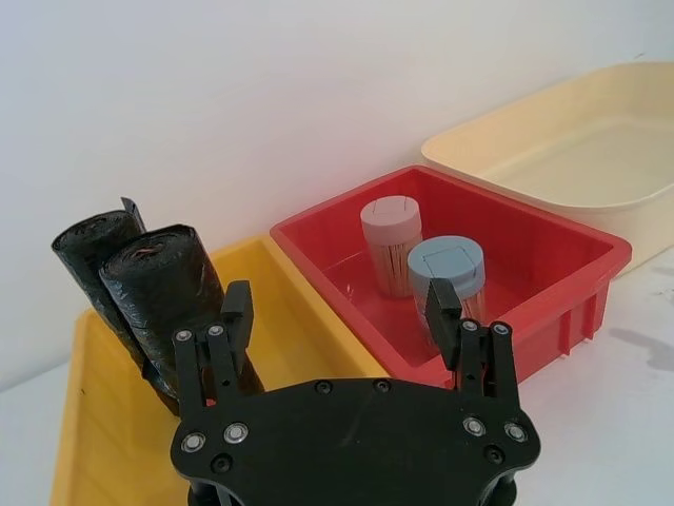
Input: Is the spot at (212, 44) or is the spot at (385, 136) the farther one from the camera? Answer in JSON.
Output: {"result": "spot at (385, 136)"}
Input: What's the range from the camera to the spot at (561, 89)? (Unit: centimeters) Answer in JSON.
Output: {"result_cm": 56.0}
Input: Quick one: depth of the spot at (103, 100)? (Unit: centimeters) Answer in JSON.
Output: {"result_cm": 35.8}
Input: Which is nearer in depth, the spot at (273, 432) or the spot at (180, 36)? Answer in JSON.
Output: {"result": "spot at (273, 432)"}
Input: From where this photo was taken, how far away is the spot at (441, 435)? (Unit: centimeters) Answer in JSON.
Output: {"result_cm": 10.4}
